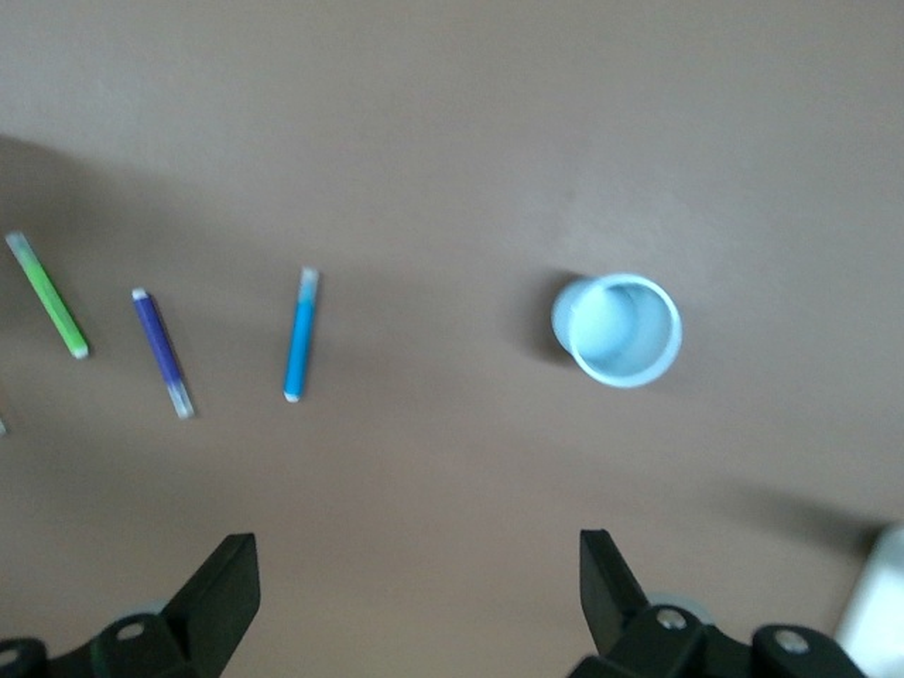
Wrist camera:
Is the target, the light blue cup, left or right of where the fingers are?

right

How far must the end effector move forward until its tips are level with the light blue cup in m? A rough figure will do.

0.36 m

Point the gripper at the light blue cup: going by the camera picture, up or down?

up

